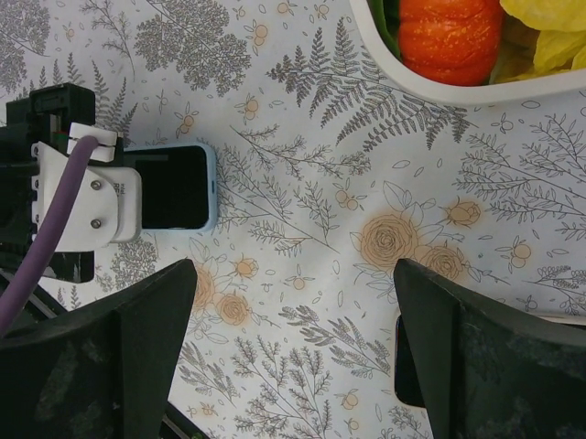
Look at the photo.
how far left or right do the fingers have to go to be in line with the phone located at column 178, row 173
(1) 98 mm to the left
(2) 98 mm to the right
1
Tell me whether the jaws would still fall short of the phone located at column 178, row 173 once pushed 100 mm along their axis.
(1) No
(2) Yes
2
